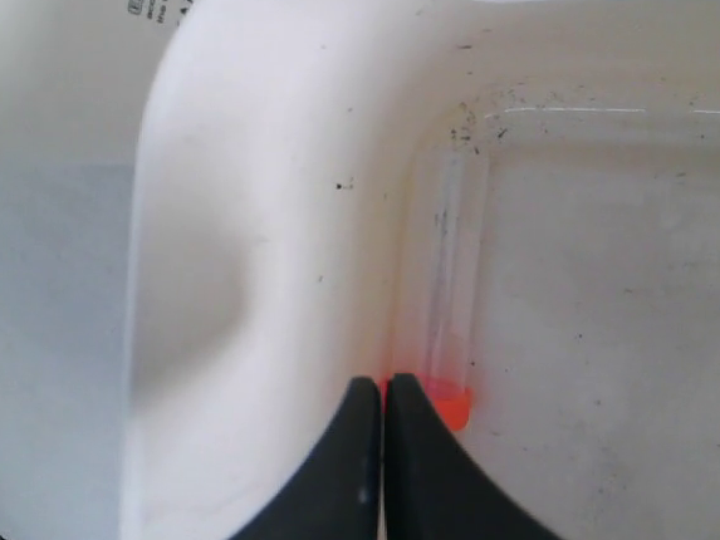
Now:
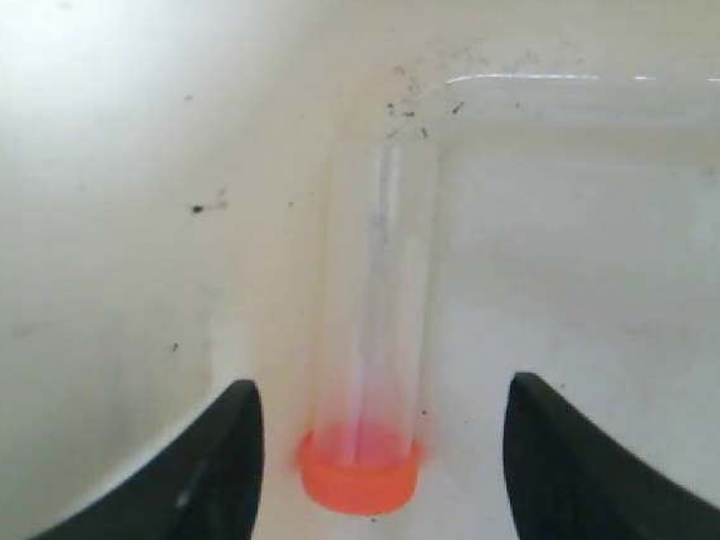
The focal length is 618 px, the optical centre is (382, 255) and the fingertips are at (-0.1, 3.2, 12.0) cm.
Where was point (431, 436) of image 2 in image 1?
[478, 383]
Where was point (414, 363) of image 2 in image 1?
[466, 325]
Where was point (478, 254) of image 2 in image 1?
[515, 239]
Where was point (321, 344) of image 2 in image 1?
[398, 309]
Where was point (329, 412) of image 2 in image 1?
[406, 359]
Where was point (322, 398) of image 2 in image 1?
[399, 350]
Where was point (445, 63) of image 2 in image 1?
[494, 101]
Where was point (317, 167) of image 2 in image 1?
[402, 173]
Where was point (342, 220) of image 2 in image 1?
[416, 215]
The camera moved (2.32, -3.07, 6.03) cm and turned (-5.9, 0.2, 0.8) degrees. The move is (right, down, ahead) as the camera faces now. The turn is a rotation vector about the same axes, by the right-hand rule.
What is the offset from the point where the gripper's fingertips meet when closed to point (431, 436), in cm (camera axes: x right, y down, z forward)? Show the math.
Match in image 1: (478, 383)
Lens distortion: small
Without the rotation = (478, 383) rotated by (5.9, -0.2, -0.8) degrees = (476, 316)
Shift in y = 316 - 436 = -120 px
Pixels from centre = 316 - 255 = 61 px
Depth = (focal length × move down - pixels from centre × move ahead) / shift = (618 × (-3.07) - 61 × 6.03) / (-120) = (-1897.26 - 367.83) / (-120) = -2265.09 / (-120) = 18.9 cm
Right of the camera = (x - centre x) × depth / focal length = (431 - 382) × 18.9 / 618 = 1.5 cm
Down from the camera = (y - centre y) × depth / focal length = (436 - 255) × 18.9 / 618 = 5.5 cm
Offset = (right, down, depth) - fingertips = (1.5, 5.5, 18.9) - (-0.1, 3.2, 12.0) = (1.6, 2.3, 6.9) cm
Between the fingers? no
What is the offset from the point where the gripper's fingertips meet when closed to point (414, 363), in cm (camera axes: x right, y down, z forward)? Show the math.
Match in image 1: (466, 325)
Lens distortion: small
Without the rotation = (466, 325) rotated by (5.9, -0.2, -0.8) degrees = (464, 260)
Shift in y = 260 - 363 = -103 px
Pixels from centre = 260 - 255 = 5 px
Depth = (focal length × move down - pixels from centre × move ahead) / shift = (618 × (-3.07) - 5 × 6.03) / (-103) = (-1897.26 - 30.15) / (-103) = -1927.41 / (-103) = 18.7 cm
Right of the camera = (x - centre x) × depth / focal length = (414 - 382) × 18.7 / 618 = 1.0 cm
Down from the camera = (y - centre y) × depth / focal length = (363 - 255) × 18.7 / 618 = 3.3 cm
Offset = (right, down, depth) - fingertips = (1.0, 3.3, 18.7) - (-0.1, 3.2, 12.0) = (1.1, 0.1, 6.7) cm
Between the fingers? no
